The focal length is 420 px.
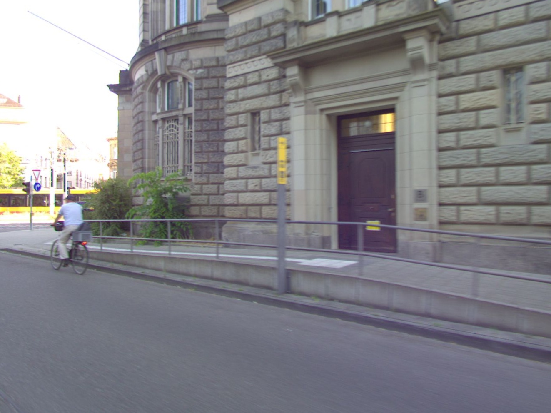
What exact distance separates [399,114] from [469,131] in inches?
74.2

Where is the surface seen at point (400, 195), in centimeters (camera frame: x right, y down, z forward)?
(257, -23, 872)

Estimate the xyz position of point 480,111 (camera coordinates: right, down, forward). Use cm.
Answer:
(380, -171, 787)

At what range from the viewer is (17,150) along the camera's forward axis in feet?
213

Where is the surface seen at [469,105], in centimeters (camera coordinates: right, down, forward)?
(359, -183, 786)

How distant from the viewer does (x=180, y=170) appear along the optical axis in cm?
1416

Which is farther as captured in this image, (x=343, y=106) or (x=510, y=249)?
(x=343, y=106)

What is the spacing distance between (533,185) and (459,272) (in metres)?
2.00

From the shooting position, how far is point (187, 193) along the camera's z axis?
1412cm

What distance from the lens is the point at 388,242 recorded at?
9528 mm

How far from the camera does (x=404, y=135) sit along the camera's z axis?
28.0ft

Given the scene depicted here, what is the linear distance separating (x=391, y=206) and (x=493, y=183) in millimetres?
2253

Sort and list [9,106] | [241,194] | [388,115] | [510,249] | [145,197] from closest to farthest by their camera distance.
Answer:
[510,249], [388,115], [241,194], [145,197], [9,106]

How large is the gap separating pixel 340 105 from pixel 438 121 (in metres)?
2.21

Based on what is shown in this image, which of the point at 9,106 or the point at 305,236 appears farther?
the point at 9,106

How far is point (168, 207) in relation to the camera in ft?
43.6

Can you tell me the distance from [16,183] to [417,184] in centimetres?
6538

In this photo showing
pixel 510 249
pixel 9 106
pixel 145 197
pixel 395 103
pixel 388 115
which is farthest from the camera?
pixel 9 106

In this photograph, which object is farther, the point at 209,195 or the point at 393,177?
the point at 209,195

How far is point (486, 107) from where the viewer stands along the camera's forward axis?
25.5 ft

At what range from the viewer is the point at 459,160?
7975mm

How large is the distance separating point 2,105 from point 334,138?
74.0 m

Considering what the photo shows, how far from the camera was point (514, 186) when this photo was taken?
7509mm
